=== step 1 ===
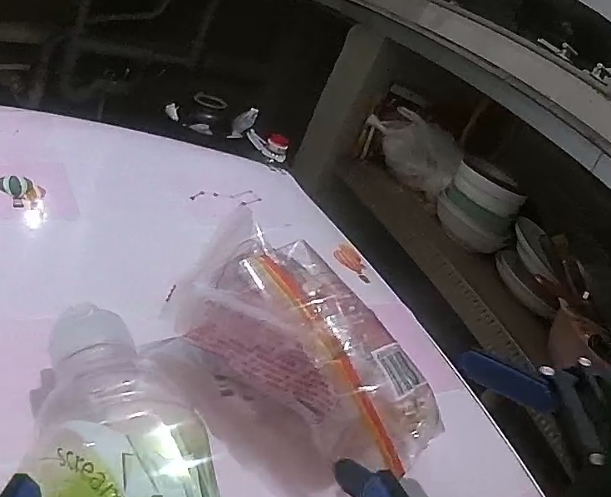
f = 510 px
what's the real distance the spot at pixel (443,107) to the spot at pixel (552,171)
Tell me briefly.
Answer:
330 mm
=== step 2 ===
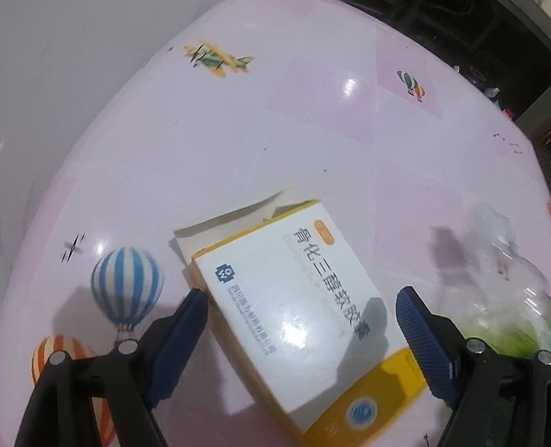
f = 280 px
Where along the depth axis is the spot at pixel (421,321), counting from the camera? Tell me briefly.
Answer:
About 85 mm.
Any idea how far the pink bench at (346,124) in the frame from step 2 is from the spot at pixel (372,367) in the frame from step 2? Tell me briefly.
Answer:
Around 175 mm, point to point.
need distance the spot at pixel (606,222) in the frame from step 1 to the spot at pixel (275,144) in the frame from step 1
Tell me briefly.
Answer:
Somewhere around 798 mm.
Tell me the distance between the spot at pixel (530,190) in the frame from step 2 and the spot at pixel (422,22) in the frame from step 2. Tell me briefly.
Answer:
1173 mm
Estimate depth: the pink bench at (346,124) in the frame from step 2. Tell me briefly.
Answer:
About 202 mm from the camera.
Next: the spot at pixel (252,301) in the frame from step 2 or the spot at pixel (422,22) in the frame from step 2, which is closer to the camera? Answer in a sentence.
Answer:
The spot at pixel (252,301) in the frame from step 2 is nearer the lens.
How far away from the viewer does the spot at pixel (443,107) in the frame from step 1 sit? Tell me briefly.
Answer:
Looks like 1230 mm.
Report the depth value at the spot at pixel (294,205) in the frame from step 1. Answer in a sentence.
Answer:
It's 537 mm away.
